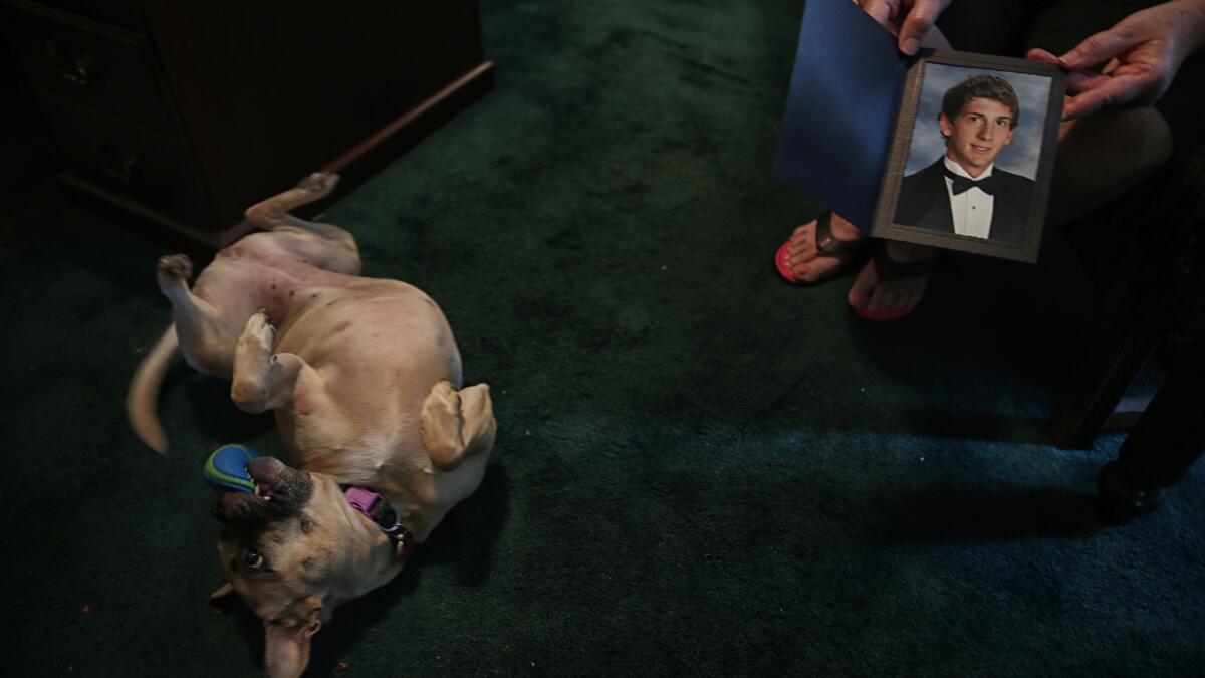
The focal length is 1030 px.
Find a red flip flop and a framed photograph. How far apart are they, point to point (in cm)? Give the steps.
Red flip flop: at (820, 247), depth ≈ 138.5 cm
Framed photograph: at (972, 155), depth ≈ 103.1 cm
Gap in the image plane ≈ 9.8 cm
Depth gap = 138.5 - 103.1 = 35.4 cm
Total distance = √(gap in the image plane² + depth gap²) = √(9.8² + 35.4²) = 36.7 cm
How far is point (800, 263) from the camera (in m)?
1.397
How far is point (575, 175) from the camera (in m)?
1.573
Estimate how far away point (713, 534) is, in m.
1.106
